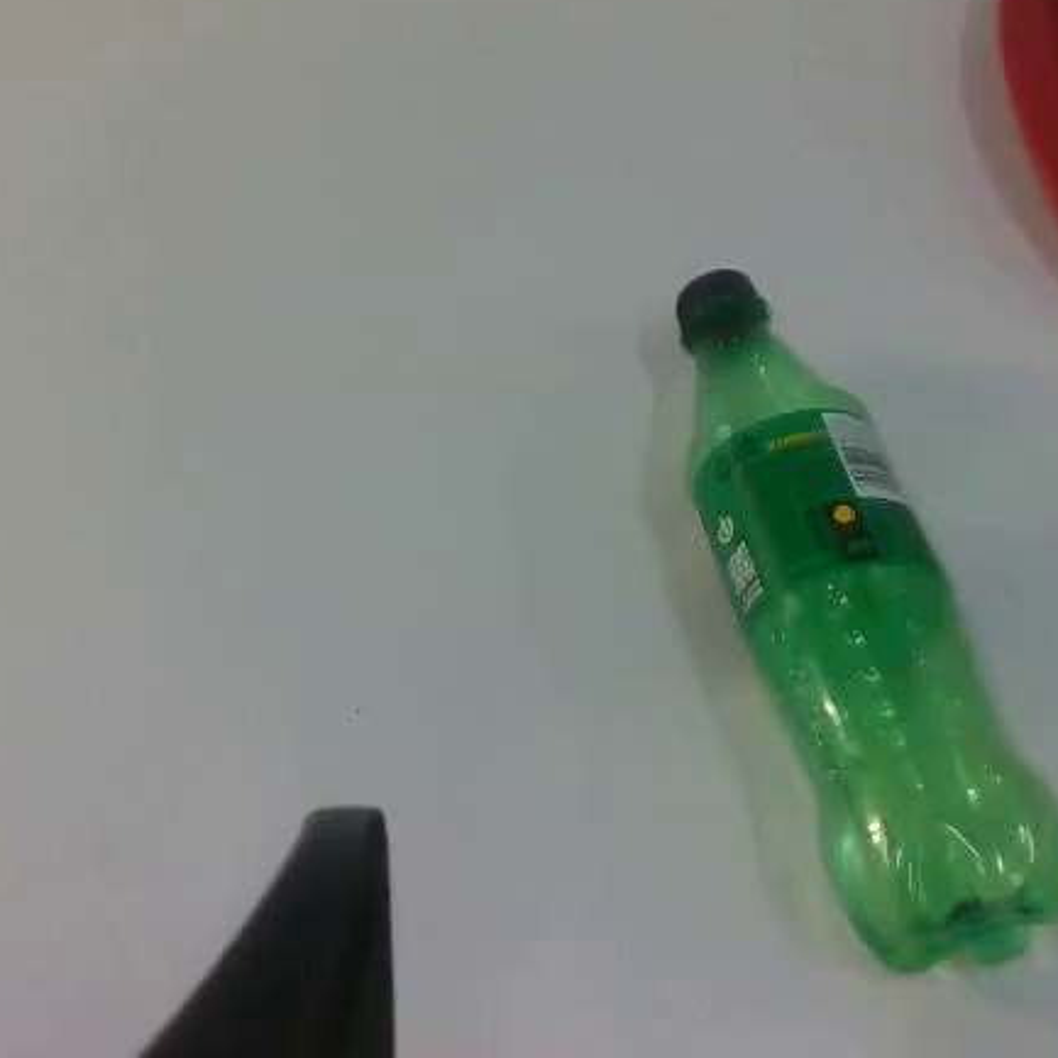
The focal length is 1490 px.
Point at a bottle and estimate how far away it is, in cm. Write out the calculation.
Location: (946, 849)
Edges: (758, 664), (943, 574)
Size in the image = √((943 − 758)² + (664 − 574)²) = 206 px
Actual size ≈ 5.7 cm
Distance from the camera = focal length × actual size ÷ size in the image = 1490 × 5.7 ÷ 206 = 41.2 cm
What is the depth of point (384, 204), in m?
0.61
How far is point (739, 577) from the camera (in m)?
0.45
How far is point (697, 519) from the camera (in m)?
0.51
